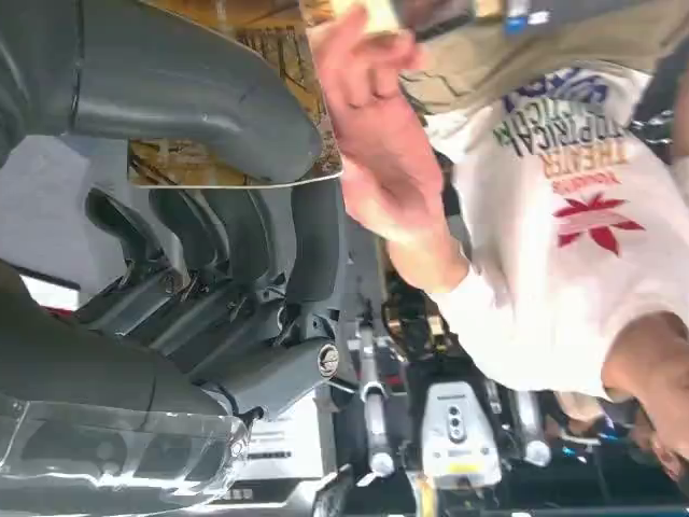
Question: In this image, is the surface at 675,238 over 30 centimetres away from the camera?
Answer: Yep.

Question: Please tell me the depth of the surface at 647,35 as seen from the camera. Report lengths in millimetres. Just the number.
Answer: 784

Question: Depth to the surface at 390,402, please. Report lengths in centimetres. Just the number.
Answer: 195.5

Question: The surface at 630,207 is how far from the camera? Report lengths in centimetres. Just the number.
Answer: 73.4

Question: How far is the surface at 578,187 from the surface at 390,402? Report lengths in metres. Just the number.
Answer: 1.404

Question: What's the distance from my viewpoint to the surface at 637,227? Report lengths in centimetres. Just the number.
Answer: 71.9

